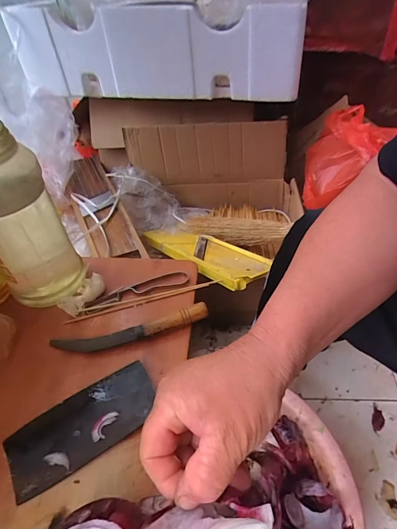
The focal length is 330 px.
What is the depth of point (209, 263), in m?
0.670
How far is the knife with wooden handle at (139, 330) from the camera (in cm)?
47.7
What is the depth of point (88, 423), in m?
0.395
